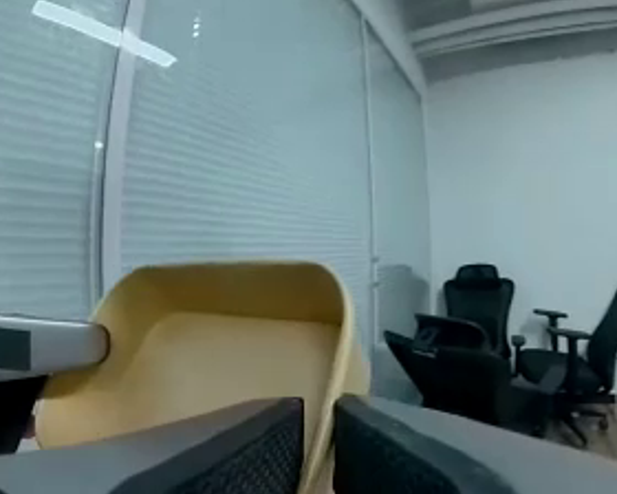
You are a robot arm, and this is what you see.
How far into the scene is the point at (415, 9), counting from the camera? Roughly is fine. 2.19 m.
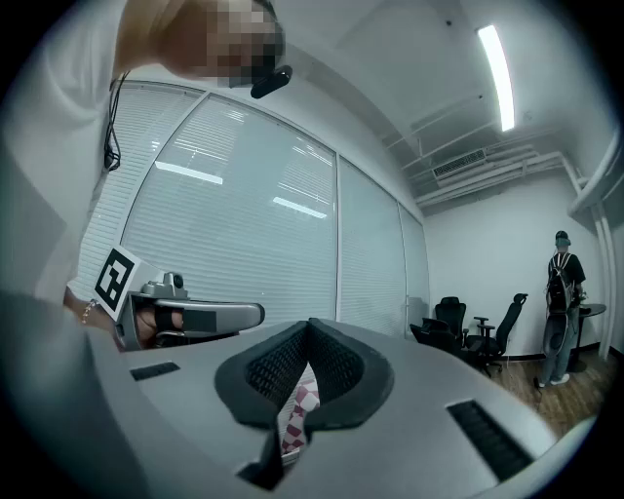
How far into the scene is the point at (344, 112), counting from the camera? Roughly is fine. 1.50 m.
